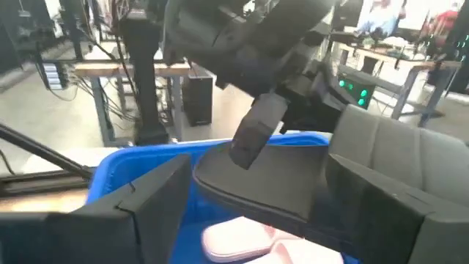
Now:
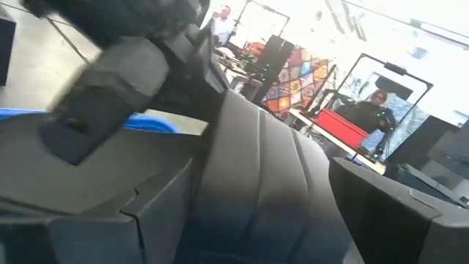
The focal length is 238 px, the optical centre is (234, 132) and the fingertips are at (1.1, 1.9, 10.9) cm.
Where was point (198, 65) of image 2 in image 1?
[315, 95]
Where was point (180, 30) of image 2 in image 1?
[298, 75]
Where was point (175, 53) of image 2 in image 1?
[296, 91]
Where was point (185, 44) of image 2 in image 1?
[303, 82]
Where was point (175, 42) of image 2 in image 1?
[295, 83]
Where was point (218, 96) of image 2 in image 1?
[338, 113]
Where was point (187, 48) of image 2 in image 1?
[304, 85]
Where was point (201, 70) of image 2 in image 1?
[318, 98]
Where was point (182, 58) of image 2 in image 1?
[301, 93]
